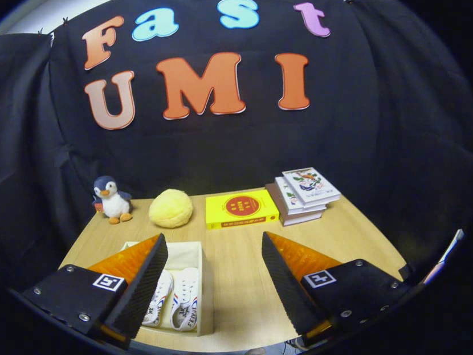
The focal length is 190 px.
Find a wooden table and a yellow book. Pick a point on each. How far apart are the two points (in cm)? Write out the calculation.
Wooden table: at (240, 289), depth ≈ 36.1 cm
Yellow book: at (241, 208), depth ≈ 65.3 cm
Gap across the image ≈ 17.8 cm
Depth gap = 65.3 - 36.1 = 29.2 cm
Total distance = sqrt(gap across the image^2 + depth gap^2) = sqrt(17.8^2 + 29.2^2) = 34.2 cm
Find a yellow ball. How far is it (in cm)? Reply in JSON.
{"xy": [170, 208], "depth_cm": 60.4}
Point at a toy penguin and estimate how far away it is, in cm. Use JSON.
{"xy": [111, 200], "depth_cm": 64.8}
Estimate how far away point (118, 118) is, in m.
0.813
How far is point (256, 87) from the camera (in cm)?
74.3
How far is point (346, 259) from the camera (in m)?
0.361
